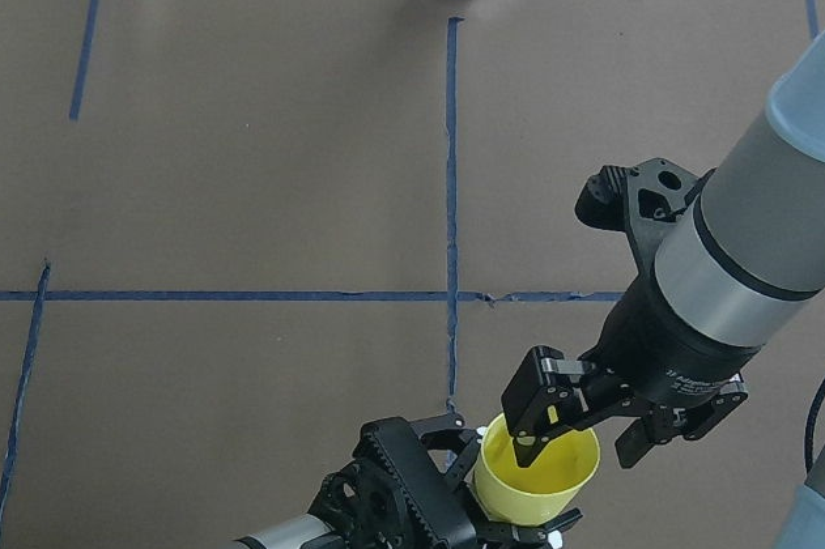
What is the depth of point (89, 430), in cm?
84.5
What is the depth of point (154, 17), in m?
1.016
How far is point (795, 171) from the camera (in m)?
0.378
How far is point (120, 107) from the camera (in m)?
0.974
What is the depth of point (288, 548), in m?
0.494
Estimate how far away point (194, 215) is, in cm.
93.2
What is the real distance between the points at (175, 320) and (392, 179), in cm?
26.1
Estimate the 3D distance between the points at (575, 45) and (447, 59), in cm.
14.4
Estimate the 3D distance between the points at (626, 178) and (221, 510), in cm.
49.0
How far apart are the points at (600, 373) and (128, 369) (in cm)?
53.0
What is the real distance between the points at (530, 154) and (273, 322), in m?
0.320
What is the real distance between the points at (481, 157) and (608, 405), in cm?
49.8
